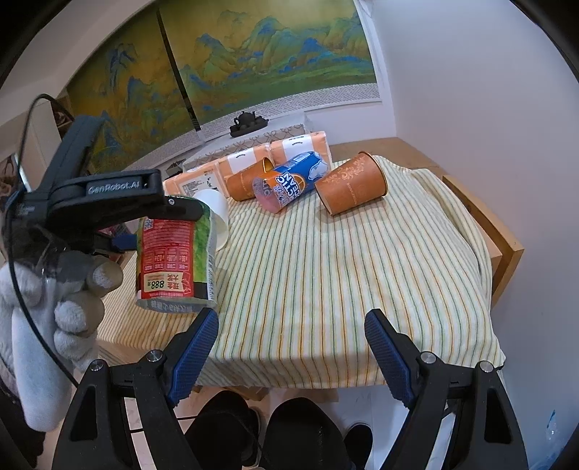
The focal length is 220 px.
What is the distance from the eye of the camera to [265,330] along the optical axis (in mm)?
201

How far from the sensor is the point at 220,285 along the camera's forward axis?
0.265m

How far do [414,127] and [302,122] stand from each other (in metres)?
0.806

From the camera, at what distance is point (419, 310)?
166 mm

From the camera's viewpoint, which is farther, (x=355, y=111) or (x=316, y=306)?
(x=355, y=111)

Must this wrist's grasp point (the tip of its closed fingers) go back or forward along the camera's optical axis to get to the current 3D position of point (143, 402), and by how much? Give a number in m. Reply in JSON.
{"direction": "back", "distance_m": 0.085}

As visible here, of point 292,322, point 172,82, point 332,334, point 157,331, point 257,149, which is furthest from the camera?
point 172,82

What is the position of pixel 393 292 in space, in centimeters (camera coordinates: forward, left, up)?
(19.0, -9.6, -3.9)

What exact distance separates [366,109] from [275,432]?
1.929 metres

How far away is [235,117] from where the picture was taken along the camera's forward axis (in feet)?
5.017

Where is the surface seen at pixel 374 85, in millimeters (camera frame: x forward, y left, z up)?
(1278, -644, 1275)

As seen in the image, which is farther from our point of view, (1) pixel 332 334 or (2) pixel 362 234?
(2) pixel 362 234

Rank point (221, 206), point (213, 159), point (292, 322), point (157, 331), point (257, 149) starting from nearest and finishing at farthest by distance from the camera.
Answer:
point (292, 322), point (157, 331), point (221, 206), point (257, 149), point (213, 159)

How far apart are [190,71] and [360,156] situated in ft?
6.105

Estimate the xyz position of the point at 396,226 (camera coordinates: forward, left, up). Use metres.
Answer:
(0.260, -0.133, 0.031)

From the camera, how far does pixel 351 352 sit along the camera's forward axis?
0.164 m

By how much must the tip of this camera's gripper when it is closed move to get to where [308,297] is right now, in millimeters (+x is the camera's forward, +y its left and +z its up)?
(90, -16, -10)

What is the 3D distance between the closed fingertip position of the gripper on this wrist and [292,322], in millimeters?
78

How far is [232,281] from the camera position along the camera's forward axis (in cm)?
26.4

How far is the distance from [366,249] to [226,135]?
1.608 m

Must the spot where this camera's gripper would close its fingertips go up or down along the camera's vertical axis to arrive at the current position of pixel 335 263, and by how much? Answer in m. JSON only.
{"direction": "up", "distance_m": 0.023}

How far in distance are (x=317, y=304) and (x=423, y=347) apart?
108 millimetres

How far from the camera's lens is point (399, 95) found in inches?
46.03

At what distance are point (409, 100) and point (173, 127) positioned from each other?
186.9cm

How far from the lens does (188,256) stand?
0.170 metres

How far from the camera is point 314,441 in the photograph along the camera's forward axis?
0.295 metres

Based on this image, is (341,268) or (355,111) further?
(355,111)
